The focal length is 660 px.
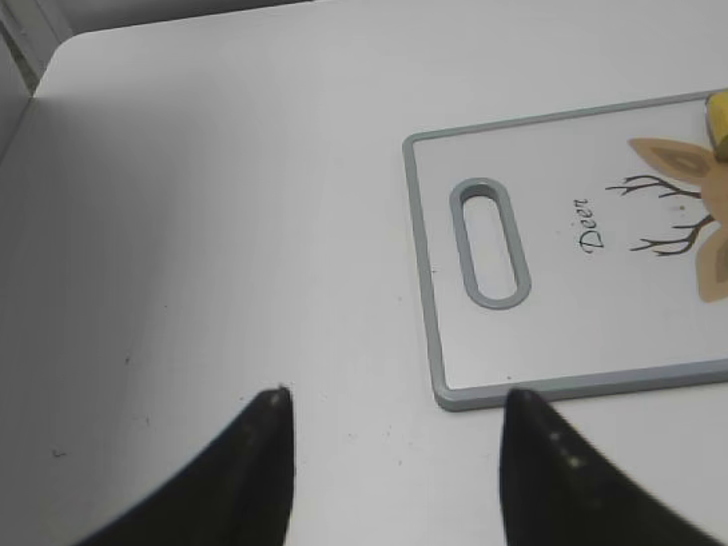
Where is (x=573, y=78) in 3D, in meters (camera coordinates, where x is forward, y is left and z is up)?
(0.514, -0.165, 0.154)

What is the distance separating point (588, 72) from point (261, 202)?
27.6cm

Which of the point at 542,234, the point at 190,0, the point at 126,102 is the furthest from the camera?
the point at 190,0

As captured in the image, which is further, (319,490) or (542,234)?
(542,234)

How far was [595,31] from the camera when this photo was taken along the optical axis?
1.797ft

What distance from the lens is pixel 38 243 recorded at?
0.483 m

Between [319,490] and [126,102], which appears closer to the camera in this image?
[319,490]

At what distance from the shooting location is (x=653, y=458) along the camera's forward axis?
12.82 inches

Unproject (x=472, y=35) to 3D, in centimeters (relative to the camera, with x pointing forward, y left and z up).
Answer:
(57.0, -9.4, 20.7)

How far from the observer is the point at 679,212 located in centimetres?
41.2

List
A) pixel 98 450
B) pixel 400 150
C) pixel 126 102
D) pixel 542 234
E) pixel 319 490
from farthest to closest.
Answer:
pixel 126 102, pixel 400 150, pixel 542 234, pixel 98 450, pixel 319 490

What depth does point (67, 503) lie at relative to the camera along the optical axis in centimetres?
35.5

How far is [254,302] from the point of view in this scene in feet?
1.380

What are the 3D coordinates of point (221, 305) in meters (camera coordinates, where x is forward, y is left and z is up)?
(0.423, 0.091, -0.020)

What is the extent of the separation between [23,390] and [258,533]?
0.357 metres

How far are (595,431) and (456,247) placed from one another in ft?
1.065

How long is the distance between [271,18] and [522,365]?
439mm

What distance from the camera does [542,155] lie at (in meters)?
0.461

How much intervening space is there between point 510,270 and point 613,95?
18.9 centimetres

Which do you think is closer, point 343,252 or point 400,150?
point 343,252

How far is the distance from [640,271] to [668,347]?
0.053 m

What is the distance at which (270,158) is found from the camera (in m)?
0.506

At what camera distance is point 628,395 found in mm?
348
